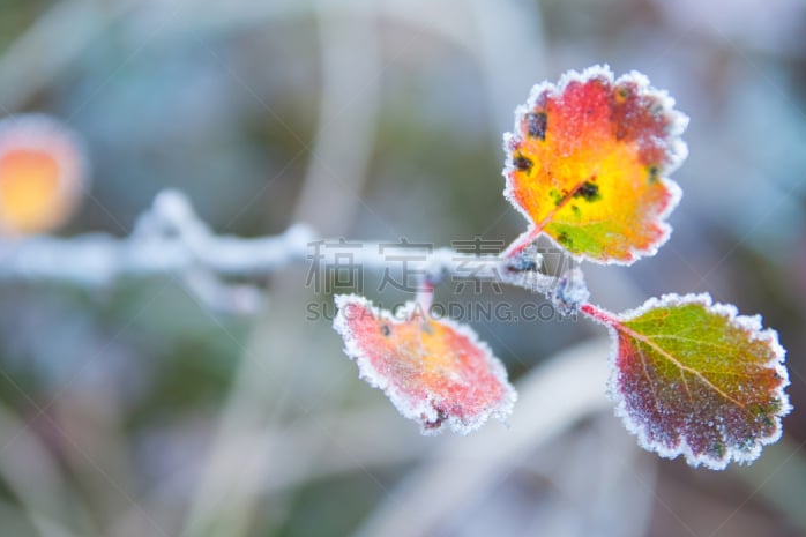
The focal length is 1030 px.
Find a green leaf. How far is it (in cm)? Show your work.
Pixel: (699, 380)
Opposite edges: (613, 320), (780, 435)
Size in pixels = √((780 − 613)² + (435 − 320)²) = 203 px
True size ≈ 1.7 cm
Distance = focal length × true size / size in pixels = 1030 × 1.7 / 203 = 8.6 cm
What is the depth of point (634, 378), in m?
0.088
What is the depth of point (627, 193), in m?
0.088
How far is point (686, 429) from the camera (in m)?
0.087
